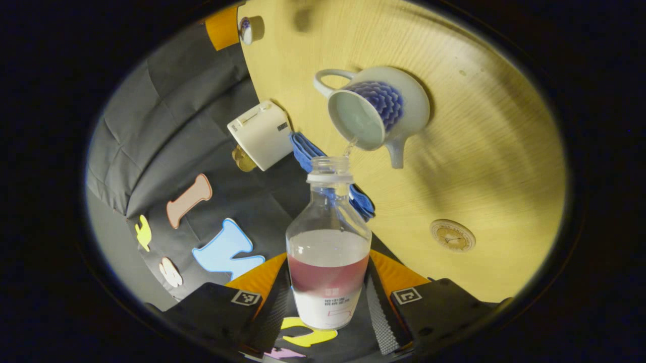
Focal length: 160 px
The camera sees the surface at (367,87) at a depth of 9 centimeters.
The camera sees the surface at (307,220) at a depth of 10 centimeters.
The camera sees the surface at (278,235) at a depth of 53 centimeters.
